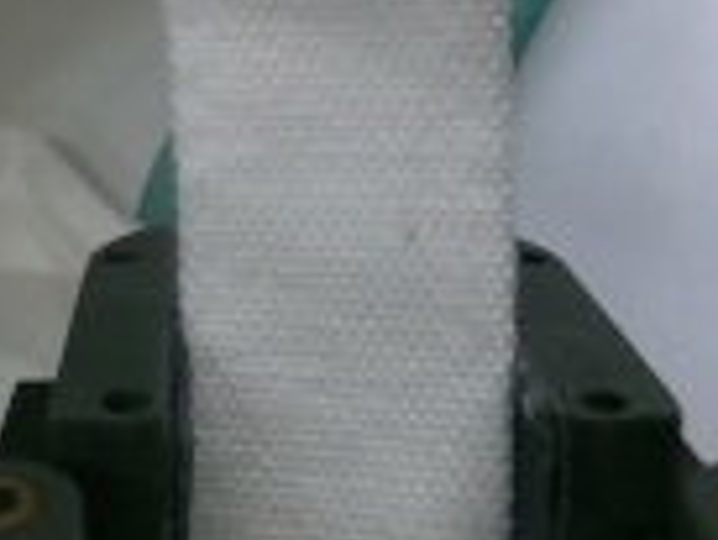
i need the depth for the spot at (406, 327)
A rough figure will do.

The spot at (406, 327) sits 8 cm from the camera.

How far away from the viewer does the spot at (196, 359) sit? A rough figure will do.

The spot at (196, 359) appears at a camera distance of 9 cm.

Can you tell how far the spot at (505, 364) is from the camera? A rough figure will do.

The spot at (505, 364) is at a depth of 9 cm.

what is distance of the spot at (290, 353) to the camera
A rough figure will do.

From where the picture was taken, the spot at (290, 353) is about 9 cm away.

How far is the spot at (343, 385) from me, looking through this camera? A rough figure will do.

Measured from the camera, the spot at (343, 385) is 9 cm away.

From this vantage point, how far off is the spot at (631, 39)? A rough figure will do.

The depth at the spot at (631, 39) is 22 cm.

